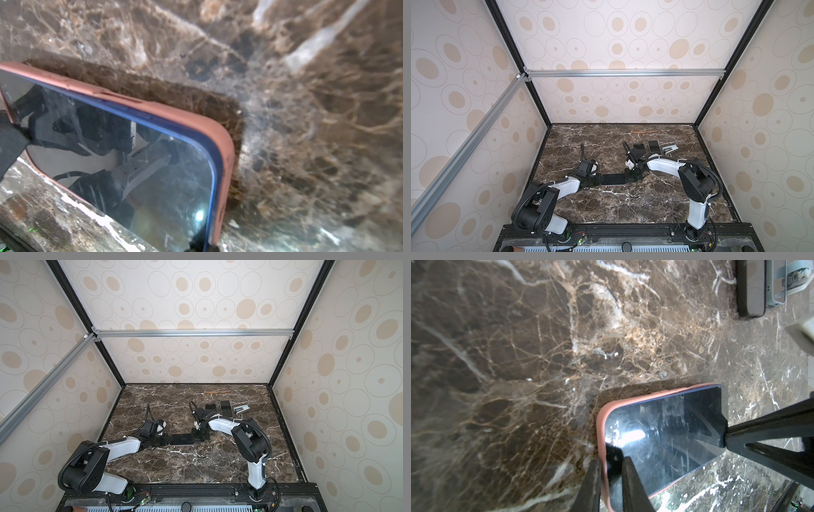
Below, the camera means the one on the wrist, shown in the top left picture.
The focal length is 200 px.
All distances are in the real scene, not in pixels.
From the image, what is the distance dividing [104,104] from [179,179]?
0.138 ft

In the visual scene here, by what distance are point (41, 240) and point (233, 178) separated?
30.1 cm

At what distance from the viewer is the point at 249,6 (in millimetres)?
63

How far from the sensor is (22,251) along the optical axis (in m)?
0.294

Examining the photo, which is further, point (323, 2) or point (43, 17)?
point (43, 17)

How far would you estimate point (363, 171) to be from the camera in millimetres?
64

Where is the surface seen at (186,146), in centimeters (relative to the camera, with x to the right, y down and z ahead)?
(-0.5, 0.7, 7.1)

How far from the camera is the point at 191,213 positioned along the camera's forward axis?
82mm

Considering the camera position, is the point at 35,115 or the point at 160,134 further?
the point at 35,115

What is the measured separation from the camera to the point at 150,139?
0.078m

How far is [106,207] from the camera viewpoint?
0.117m

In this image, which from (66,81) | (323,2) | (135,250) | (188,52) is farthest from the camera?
(135,250)

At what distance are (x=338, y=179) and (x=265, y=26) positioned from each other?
2.06 inches

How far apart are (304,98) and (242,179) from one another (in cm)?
3.9

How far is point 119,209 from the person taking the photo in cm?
10.9

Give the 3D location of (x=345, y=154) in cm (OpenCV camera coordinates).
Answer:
(4.6, 0.8, 6.4)

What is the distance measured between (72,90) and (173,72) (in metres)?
0.049

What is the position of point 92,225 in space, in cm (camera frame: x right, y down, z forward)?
(-9.2, 7.9, 16.7)

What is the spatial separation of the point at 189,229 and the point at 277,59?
7.1 centimetres

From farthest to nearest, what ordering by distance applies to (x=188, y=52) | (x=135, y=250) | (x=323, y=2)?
(x=135, y=250) → (x=188, y=52) → (x=323, y=2)

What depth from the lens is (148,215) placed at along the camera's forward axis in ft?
0.319

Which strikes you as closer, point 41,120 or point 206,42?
point 206,42

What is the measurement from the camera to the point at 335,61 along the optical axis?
0.191ft
